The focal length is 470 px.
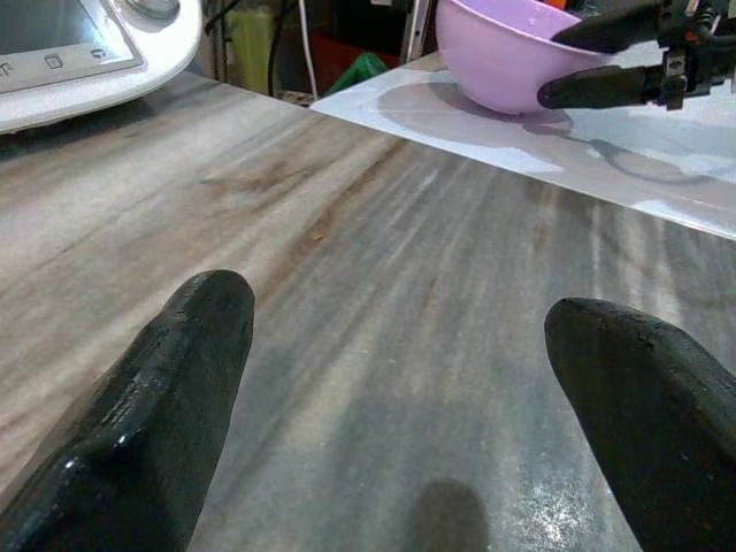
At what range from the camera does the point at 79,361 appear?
14.8cm

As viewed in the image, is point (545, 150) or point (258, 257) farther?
point (545, 150)

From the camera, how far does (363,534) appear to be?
114 millimetres

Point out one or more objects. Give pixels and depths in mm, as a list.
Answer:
- bowl [505, 58]: 308 mm

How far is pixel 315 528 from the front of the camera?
11.4cm

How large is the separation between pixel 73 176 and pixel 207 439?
0.226 metres

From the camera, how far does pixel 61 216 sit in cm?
21.1

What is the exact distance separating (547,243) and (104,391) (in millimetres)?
207

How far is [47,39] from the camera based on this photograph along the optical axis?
25.5cm

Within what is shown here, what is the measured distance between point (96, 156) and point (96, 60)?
6.0 centimetres

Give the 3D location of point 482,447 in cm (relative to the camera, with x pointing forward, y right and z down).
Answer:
(13.5, 3.1, 5.2)

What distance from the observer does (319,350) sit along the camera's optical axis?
0.160 metres

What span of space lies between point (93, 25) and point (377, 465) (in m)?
0.298

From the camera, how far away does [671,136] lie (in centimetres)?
37.0

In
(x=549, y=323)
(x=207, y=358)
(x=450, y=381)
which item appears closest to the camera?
(x=207, y=358)

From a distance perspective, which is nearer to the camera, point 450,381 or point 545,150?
point 450,381

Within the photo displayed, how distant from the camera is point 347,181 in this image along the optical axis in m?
0.261

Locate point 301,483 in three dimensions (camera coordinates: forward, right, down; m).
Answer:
(0.122, -0.020, 0.056)
